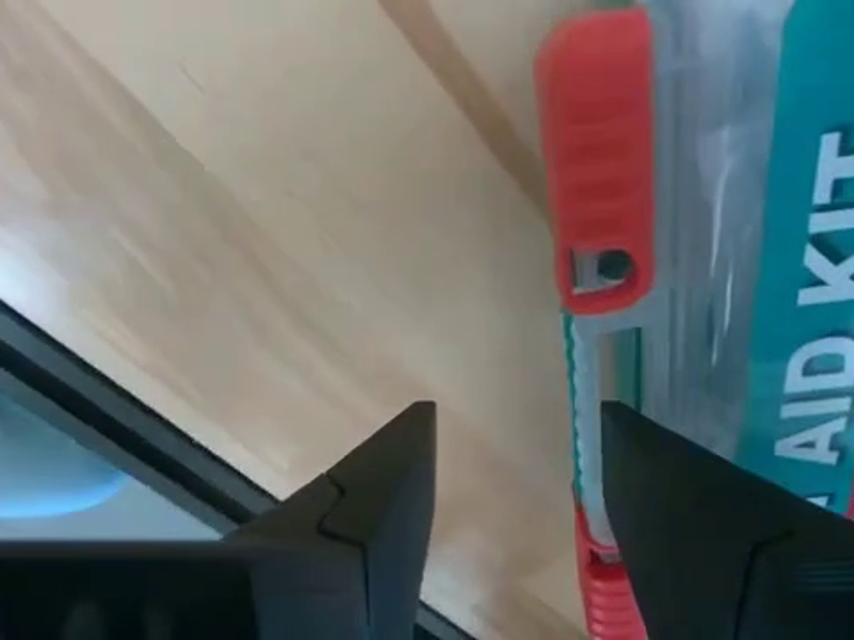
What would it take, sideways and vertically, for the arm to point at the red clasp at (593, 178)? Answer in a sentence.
The alignment correction needed for the red clasp at (593, 178) in the gripper frame is 1 centimetre right and 4 centimetres up.

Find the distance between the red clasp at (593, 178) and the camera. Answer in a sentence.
Along the camera's viewing axis, the red clasp at (593, 178) is 9 centimetres out.

